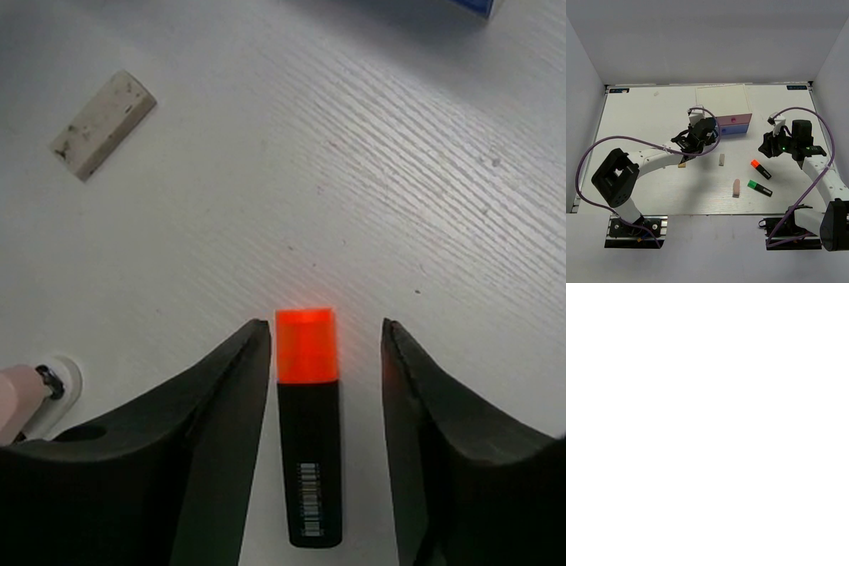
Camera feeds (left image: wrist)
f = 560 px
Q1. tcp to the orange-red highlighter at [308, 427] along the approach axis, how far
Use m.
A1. 0.019 meters

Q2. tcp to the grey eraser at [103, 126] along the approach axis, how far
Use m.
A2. 0.141 meters

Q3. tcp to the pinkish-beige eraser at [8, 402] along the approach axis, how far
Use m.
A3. 0.023 meters

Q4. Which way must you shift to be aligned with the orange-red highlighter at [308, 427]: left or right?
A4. Left

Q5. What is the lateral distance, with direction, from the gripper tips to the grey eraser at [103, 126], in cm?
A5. 11.3 centimeters left

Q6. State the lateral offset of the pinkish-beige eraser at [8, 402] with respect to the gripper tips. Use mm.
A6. 138 millimeters left

